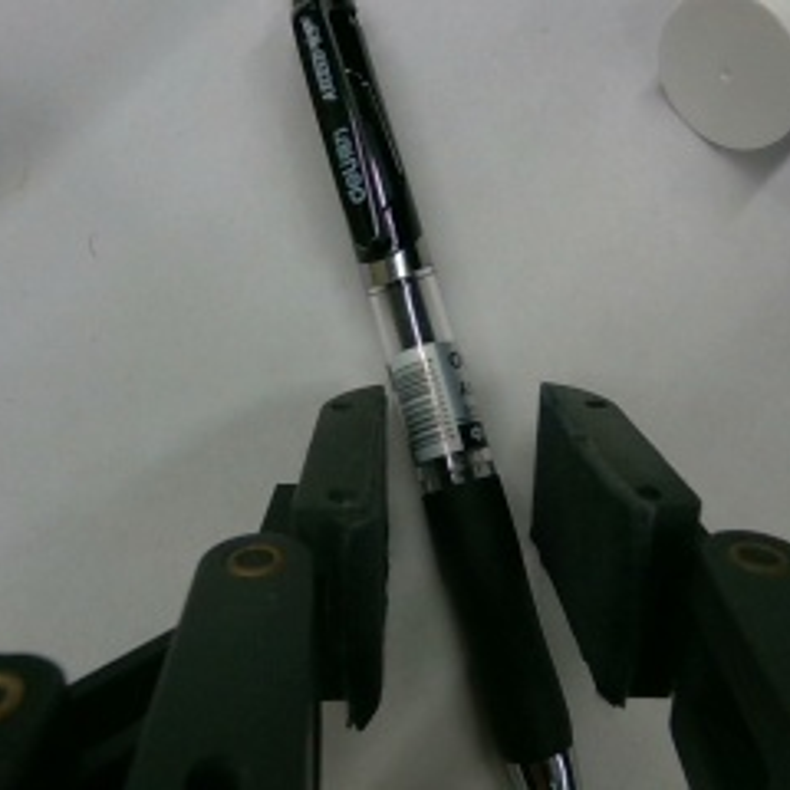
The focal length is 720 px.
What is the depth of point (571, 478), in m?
0.083
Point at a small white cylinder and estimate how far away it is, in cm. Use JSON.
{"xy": [755, 54], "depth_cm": 10.7}
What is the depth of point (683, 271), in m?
0.120
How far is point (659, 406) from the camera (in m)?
0.115
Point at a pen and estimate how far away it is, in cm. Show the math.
Pixel: (465, 501)
Opposite edges: (398, 405), (464, 385)
Size in pixels = sqrt((464 - 398)^2 + (405 - 385)^2) = 69 px
Physical size ≈ 1.0 cm
Depth = focal length * physical size / size in pixels = 720 * 1.0 / 69 = 10.4 cm
